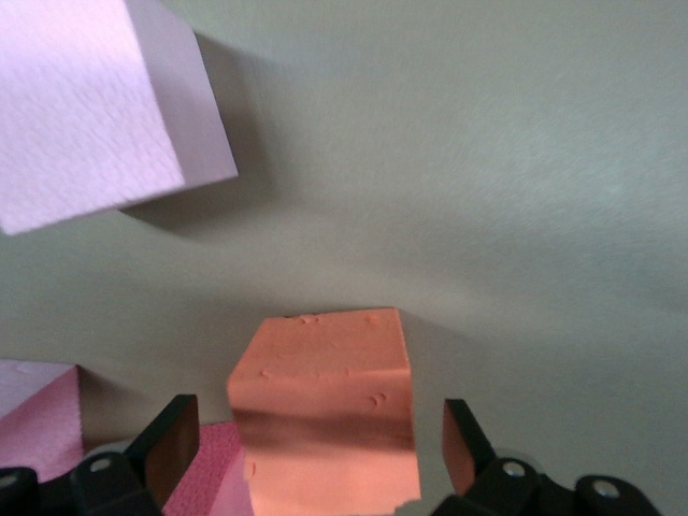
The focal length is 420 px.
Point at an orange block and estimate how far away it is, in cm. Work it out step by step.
Position in the image: (318, 386)
Edges: (237, 424), (411, 408)
Size in the image = sqrt((411 - 237)^2 + (424 - 408)^2) = 175 px
Actual size: about 5.9 cm
Distance from the camera = focal length * actual size / size in the image = 420 * 5.9 / 175 = 14.2 cm
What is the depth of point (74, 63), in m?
0.113
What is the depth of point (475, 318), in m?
0.194
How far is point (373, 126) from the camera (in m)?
0.175
